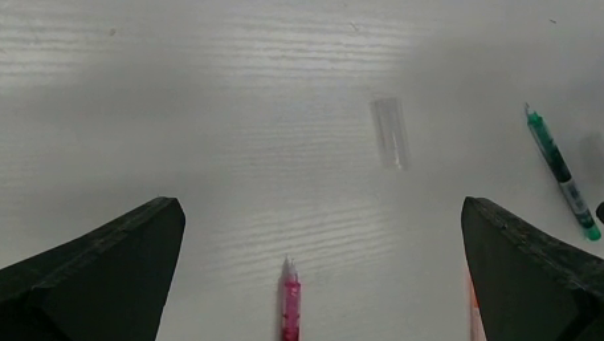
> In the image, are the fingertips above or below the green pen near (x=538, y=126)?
below
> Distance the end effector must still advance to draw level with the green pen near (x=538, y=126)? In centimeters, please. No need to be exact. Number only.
15
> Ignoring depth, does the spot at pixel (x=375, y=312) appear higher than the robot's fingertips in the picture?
no
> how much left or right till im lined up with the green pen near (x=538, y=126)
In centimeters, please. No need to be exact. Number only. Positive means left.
-14
